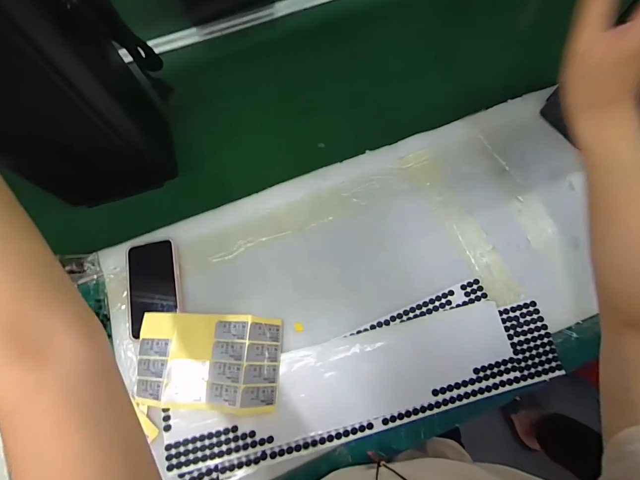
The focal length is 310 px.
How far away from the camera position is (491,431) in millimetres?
1003

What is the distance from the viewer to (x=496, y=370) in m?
0.44

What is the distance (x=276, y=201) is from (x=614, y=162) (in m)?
0.42

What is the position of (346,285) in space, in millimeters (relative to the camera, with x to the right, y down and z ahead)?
(40, 70, 477)

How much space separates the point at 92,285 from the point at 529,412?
1203mm

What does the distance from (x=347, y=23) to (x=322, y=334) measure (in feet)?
2.23

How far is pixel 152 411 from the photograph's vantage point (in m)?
0.43

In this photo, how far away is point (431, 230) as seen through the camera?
502 mm

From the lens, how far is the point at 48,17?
319 mm

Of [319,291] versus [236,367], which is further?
[319,291]

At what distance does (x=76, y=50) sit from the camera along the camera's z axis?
353 millimetres

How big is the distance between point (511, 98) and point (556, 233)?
0.881ft

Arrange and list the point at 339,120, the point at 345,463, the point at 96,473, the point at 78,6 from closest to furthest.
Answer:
the point at 96,473
the point at 78,6
the point at 345,463
the point at 339,120

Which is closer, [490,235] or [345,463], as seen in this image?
[345,463]

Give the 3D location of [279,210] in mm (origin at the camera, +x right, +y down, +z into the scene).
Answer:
(-68, -50, 527)

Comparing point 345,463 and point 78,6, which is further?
point 345,463

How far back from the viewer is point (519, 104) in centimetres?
56.3

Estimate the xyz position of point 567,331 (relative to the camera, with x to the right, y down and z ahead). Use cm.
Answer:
(36.4, 13.5, 46.0)

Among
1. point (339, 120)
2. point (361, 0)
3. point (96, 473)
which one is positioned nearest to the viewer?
point (96, 473)

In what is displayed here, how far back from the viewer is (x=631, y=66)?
27.0 centimetres

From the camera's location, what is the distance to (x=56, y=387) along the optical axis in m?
0.20

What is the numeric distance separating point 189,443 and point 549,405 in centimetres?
112.6

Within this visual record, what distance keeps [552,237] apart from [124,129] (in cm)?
64.9
